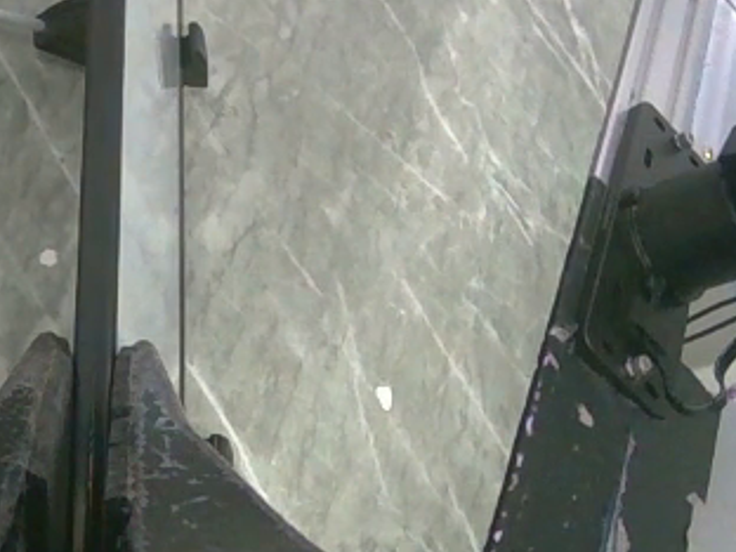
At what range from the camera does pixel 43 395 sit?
111mm

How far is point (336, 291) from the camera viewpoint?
1.447 ft

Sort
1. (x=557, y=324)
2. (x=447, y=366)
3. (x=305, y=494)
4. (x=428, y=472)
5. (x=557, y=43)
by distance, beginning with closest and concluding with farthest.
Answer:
(x=305, y=494) → (x=428, y=472) → (x=447, y=366) → (x=557, y=324) → (x=557, y=43)

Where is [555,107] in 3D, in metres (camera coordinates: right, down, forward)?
(0.102, -0.096, 0.610)

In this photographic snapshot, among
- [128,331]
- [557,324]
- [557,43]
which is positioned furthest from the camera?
[557,43]

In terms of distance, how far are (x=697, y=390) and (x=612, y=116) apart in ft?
0.549

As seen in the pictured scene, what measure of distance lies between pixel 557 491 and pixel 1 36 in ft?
1.037

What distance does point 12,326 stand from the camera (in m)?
0.329

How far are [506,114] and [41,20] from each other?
27.8 centimetres

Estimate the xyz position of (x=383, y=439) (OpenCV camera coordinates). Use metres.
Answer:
(0.004, 0.067, 0.432)

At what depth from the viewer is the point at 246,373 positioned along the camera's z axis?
39.3 cm

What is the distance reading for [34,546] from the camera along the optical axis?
0.245 ft

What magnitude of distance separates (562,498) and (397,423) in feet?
0.324

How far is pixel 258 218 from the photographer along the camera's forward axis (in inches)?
16.65

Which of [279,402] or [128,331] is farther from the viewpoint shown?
[279,402]

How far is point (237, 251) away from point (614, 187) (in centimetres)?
27.5

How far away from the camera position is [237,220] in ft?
1.360

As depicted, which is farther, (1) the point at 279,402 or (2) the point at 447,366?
(2) the point at 447,366

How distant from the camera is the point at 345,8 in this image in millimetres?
509

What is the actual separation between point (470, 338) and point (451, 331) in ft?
0.039

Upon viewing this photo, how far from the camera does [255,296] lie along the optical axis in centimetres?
40.8

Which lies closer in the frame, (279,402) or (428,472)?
(279,402)

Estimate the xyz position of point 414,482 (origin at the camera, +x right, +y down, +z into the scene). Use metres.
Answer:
(0.017, 0.085, 0.436)
